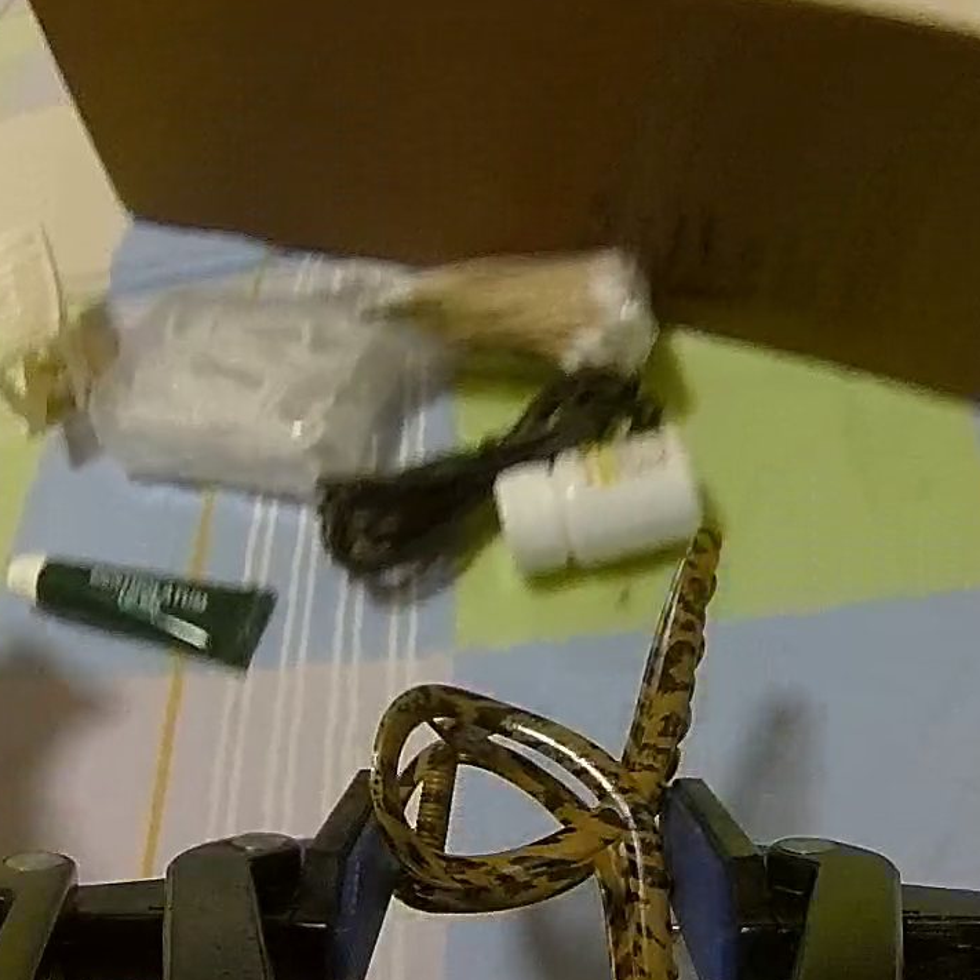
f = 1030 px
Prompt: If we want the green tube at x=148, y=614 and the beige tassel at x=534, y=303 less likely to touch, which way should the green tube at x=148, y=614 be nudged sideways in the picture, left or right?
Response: left

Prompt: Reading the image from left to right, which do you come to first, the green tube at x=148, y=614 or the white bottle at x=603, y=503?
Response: the green tube

